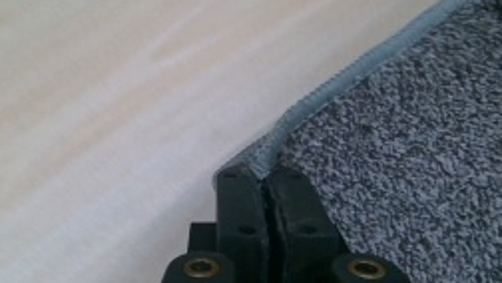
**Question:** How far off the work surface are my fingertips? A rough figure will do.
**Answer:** To bring its tips level with the work surface, the hand must descend 28 mm.

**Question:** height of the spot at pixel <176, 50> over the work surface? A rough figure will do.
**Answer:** Relative to the work surface, the height of the spot at pixel <176, 50> is 0 mm.

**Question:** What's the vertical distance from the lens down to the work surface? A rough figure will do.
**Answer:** The camera is 134 mm above the work surface.

